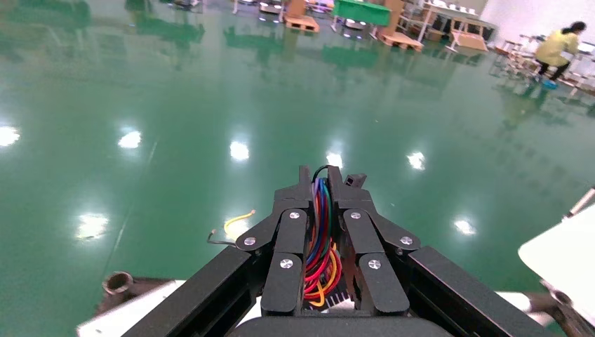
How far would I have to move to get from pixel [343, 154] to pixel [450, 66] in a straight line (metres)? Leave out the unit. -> 4.32
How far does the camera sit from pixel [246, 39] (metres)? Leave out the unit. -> 4.32
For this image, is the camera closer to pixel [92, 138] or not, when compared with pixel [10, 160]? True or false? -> False.
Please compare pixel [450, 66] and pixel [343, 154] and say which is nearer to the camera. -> pixel [343, 154]
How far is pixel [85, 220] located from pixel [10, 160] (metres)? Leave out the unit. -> 0.63
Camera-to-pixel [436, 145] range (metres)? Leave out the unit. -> 2.87
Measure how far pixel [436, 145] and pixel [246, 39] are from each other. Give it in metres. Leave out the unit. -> 2.98
